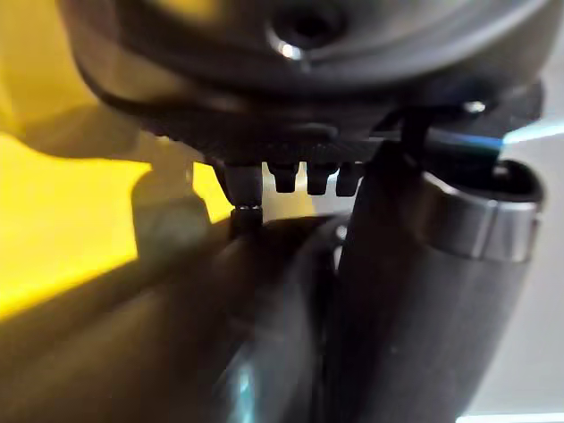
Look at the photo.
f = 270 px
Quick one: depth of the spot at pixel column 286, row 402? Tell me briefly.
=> Depth: 0.076 meters.
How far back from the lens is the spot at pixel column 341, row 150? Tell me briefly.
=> Close to 0.066 meters.
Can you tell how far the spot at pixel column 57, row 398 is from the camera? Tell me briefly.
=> 0.073 meters.
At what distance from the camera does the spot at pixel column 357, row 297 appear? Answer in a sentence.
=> The spot at pixel column 357, row 297 sits about 0.060 meters away.
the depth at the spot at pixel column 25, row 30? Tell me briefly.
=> Maybe 0.066 meters.
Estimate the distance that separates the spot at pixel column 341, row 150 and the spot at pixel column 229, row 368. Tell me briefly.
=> Around 0.065 meters.
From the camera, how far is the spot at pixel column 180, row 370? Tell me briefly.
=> 0.068 meters from the camera.
